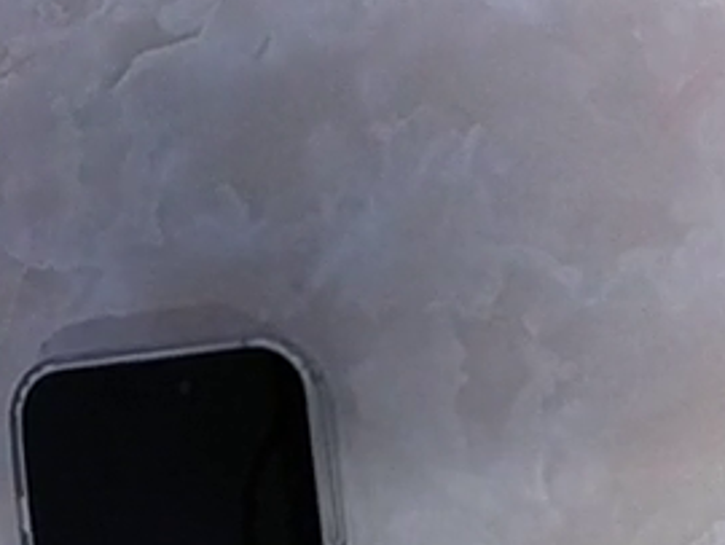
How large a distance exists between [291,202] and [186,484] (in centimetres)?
6.9

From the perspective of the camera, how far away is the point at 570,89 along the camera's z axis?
0.215 metres

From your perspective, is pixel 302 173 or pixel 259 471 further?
pixel 302 173

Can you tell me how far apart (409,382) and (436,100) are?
0.216 ft

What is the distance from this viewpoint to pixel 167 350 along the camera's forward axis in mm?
207

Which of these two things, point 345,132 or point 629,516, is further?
point 345,132

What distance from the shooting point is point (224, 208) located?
22.4 cm

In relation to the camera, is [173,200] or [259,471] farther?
[173,200]

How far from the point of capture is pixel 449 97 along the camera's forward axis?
0.720 feet

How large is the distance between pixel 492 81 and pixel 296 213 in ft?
0.181

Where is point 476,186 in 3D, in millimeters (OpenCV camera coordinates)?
(26, -20, 215)

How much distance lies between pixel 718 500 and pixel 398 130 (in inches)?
4.38

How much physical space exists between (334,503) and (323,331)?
39mm

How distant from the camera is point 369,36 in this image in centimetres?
22.5

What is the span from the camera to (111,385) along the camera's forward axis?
0.209 meters

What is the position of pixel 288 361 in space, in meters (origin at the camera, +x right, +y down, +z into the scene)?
(-0.016, 0.019, 0.202)

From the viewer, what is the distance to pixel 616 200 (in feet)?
0.686

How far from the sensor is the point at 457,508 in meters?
0.203

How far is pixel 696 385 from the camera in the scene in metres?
0.199

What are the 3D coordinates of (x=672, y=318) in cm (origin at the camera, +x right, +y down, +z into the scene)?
(6.9, 1.0, 20.3)

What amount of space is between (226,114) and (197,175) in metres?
0.017
